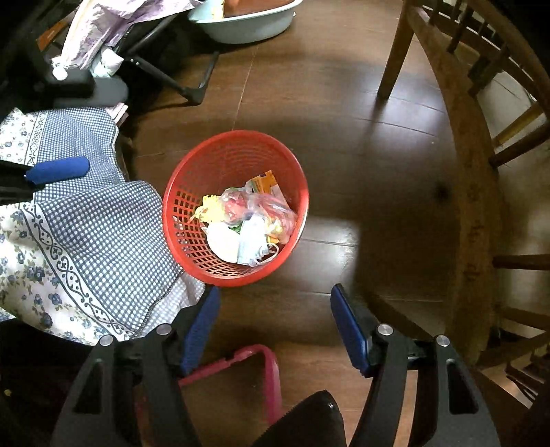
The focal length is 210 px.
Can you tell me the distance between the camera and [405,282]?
0.378 metres

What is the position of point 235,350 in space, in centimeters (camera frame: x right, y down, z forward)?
(-9.1, 26.2, 42.2)

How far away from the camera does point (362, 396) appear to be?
0.363 meters

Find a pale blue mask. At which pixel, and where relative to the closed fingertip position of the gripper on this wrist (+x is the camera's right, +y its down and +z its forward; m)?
(253, 246), offset (-0.035, -0.019, 0.185)

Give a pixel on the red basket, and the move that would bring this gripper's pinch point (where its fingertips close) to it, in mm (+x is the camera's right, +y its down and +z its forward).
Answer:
(193, 192), offset (-136, -106, 192)

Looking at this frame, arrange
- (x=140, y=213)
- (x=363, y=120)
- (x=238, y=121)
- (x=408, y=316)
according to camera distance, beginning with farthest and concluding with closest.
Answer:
1. (x=238, y=121)
2. (x=363, y=120)
3. (x=408, y=316)
4. (x=140, y=213)

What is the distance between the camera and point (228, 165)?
1.068 ft

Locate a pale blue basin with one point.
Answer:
[247, 24]

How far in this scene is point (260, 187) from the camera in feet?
1.059

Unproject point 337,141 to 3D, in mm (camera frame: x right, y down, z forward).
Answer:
(136, -208, 426)

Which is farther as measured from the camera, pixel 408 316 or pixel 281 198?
pixel 408 316

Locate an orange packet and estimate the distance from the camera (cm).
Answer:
(266, 183), 32.4 cm

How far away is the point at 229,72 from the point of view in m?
0.497

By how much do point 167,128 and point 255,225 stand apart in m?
0.465

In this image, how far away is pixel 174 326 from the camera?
77 millimetres

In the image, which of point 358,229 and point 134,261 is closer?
point 134,261

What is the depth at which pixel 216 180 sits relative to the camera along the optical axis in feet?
1.136

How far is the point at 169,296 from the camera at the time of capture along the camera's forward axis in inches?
9.99

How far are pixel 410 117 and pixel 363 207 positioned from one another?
29.4 cm

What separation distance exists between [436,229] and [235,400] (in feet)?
2.076

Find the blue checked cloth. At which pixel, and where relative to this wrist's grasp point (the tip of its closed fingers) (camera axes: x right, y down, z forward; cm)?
(102, 234), offset (-20.7, -3.7, 6.0)

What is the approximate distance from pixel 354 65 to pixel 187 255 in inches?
25.41

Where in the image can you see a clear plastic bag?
(271, 210)
